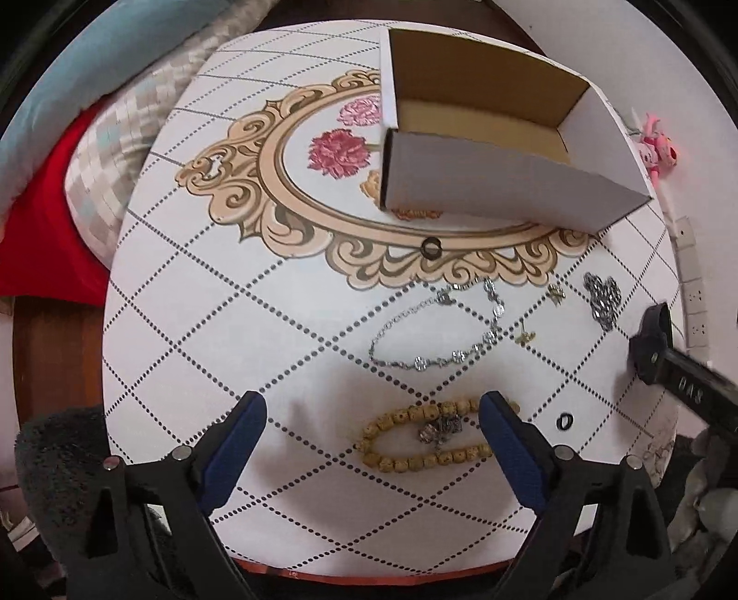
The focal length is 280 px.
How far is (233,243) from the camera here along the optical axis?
18.3cm

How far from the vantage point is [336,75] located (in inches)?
8.42

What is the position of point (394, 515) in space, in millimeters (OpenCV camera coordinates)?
(16, 134, 154)

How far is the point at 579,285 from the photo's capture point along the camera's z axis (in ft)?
0.610

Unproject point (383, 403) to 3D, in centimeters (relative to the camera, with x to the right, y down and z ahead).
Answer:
(0.8, 5.5, 16.8)

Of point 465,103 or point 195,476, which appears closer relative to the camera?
point 195,476

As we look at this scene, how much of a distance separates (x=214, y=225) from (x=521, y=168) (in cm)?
21.7

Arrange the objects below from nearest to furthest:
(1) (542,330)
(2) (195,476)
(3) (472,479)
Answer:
(2) (195,476) < (3) (472,479) < (1) (542,330)

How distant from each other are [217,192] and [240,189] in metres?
0.021

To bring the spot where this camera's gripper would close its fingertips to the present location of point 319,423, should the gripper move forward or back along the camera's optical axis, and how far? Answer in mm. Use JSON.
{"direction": "forward", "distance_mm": 34}

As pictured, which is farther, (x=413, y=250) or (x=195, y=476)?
(x=413, y=250)

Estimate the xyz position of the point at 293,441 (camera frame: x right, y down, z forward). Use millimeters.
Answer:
(-48, 80, 161)

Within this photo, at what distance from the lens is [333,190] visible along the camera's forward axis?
191mm

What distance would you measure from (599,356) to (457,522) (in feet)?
0.566

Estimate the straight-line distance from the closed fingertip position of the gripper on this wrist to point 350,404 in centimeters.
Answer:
4.4

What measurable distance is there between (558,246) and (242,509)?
0.313 m

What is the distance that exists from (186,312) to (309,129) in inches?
6.96

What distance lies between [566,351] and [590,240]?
10.9 centimetres

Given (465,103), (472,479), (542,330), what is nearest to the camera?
(472,479)

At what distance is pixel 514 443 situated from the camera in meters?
0.072

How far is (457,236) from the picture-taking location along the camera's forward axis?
0.188 metres

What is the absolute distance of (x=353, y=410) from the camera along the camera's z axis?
0.167m

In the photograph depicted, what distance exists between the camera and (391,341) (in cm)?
17.5

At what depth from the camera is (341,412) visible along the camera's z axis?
0.166 m

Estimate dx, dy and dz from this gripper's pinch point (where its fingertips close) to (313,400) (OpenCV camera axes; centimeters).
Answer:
(-3.5, 1.9, 3.6)

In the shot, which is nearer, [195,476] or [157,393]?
[195,476]

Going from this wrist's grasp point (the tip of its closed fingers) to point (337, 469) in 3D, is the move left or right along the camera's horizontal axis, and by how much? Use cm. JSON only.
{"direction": "left", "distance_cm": 2.1}
